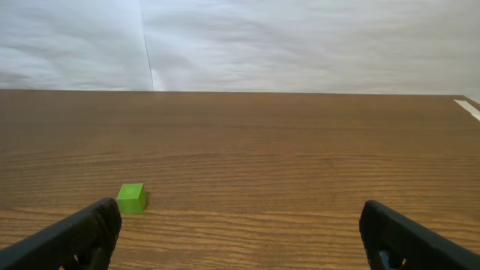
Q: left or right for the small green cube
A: Left
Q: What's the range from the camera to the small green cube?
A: 0.295 meters
